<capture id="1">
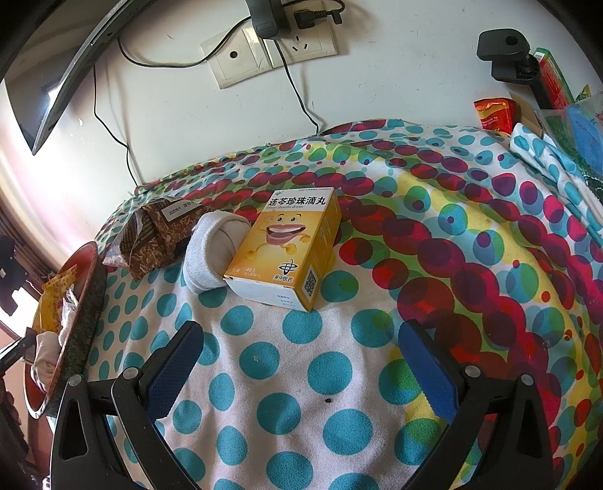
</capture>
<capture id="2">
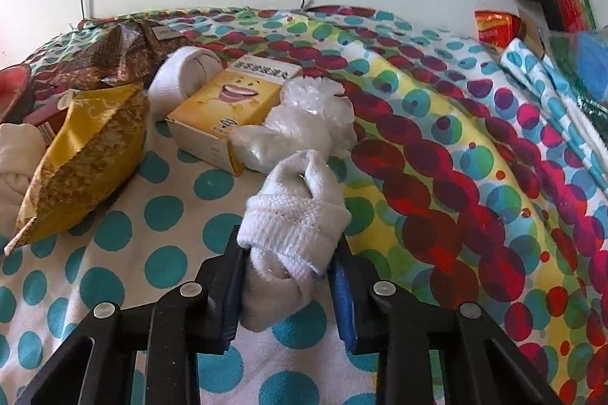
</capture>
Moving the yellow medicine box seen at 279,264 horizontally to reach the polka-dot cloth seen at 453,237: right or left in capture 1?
right
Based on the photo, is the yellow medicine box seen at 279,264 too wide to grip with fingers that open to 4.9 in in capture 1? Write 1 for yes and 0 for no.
0
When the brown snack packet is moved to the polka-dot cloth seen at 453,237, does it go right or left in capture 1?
right
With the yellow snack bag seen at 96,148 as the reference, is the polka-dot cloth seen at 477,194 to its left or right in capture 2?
right
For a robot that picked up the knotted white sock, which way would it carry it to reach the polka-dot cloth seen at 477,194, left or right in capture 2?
right
